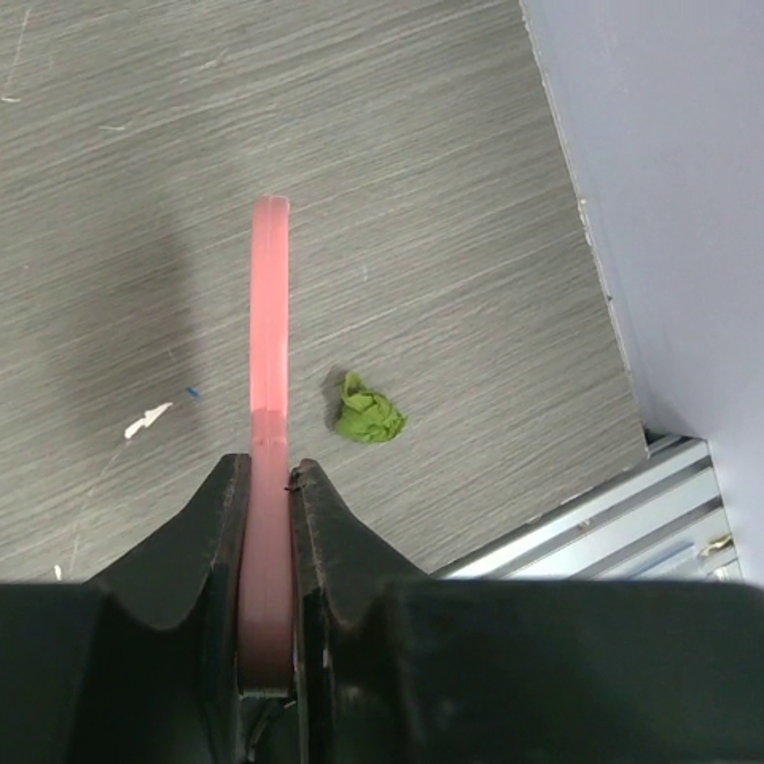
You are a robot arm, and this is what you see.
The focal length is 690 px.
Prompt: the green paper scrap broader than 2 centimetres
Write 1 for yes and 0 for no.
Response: 1

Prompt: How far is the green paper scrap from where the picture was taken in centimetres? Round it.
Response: ~36 centimetres

